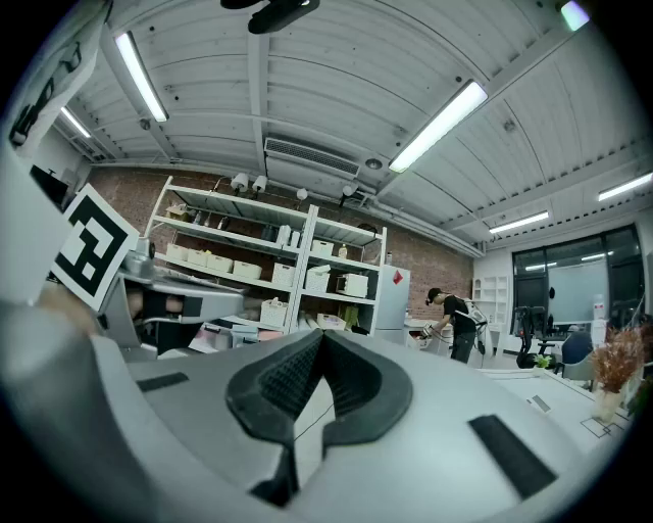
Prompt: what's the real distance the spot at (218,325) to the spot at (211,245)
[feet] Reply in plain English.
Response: My estimate is 4.1 feet.

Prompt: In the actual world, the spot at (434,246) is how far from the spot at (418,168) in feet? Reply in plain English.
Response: About 6.5 feet.

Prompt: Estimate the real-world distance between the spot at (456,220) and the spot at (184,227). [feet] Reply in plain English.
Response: Around 15.2 feet, point to point.

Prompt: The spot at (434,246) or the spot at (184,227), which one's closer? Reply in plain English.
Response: The spot at (184,227) is nearer the lens.

